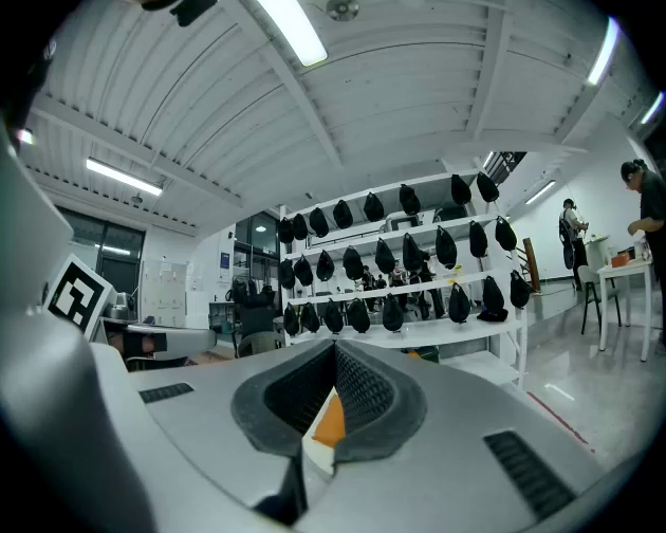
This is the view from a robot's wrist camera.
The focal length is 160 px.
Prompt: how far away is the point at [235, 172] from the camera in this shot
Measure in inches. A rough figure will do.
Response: I'd estimate 80 inches.

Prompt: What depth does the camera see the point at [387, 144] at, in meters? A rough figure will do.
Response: The camera is 1.75 meters from the point at [387, 144].

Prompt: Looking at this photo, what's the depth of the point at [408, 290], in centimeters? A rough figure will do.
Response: That's 106 centimeters.

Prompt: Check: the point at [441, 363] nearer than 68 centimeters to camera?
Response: no

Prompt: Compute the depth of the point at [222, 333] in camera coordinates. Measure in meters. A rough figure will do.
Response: Its depth is about 3.48 meters.

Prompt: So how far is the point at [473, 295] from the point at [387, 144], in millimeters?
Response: My estimate is 3243 millimeters.

